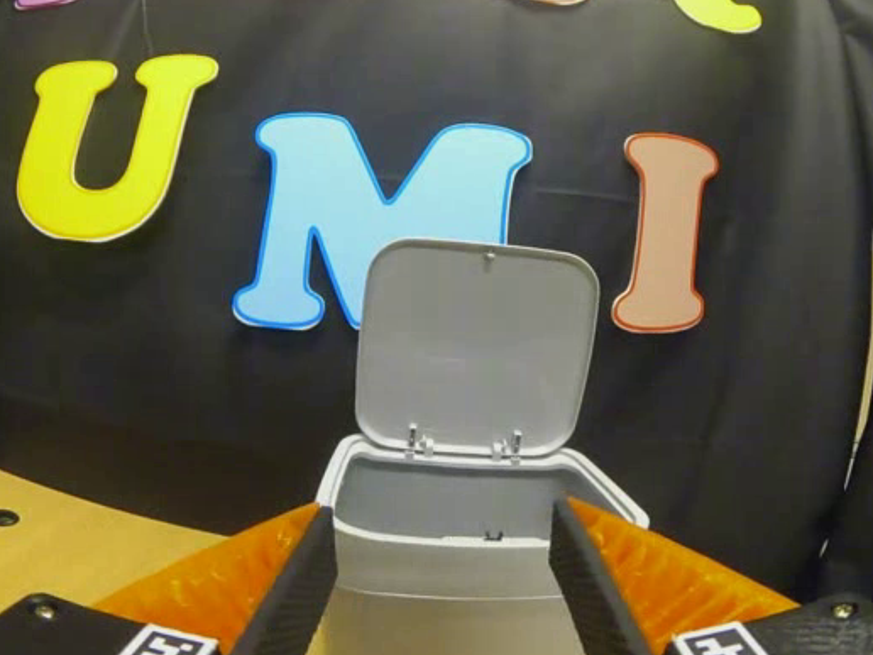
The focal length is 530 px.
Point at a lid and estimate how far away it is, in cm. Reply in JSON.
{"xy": [479, 308], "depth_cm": 42.3}
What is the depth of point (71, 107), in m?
0.577
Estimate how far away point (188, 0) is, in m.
0.618
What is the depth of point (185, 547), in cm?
56.4
